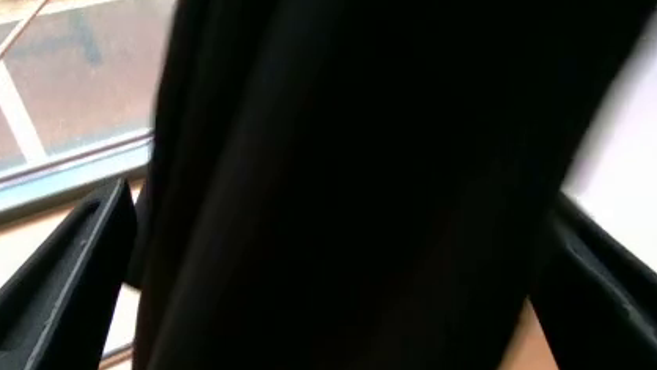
point [57, 125] depth: 1.133 meters
point [135, 14] depth: 1.053 meters
point [8, 153] depth: 1.102 meters
point [7, 11] depth: 0.901 meters
point [5, 2] depth: 0.888 meters
point [54, 66] depth: 1.030 meters
spatial distance point [5, 2] to point [8, 153]: 0.363 meters
point [60, 44] camera depth: 1.003 meters
